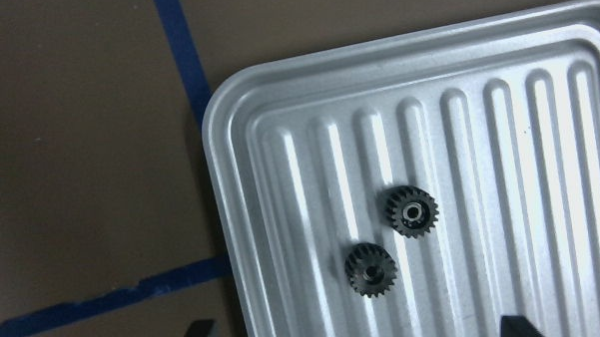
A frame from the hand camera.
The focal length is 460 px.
how far to the small black bearing gear at (371,270) from gripper tips in each direction
Answer in centimeters. A rough figure will do. -> Right 1 centimeter, up 0 centimeters, forward 5 centimeters.
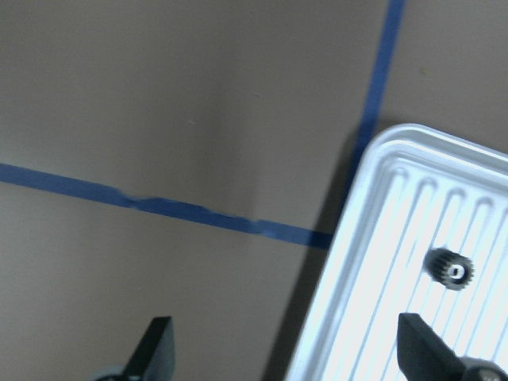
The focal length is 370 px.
how far to the small black bearing gear at (450,269) from gripper tips in each direction
Answer in centimeters. A rough figure will do. -> Right 11 centimeters, up 0 centimeters, forward 6 centimeters.
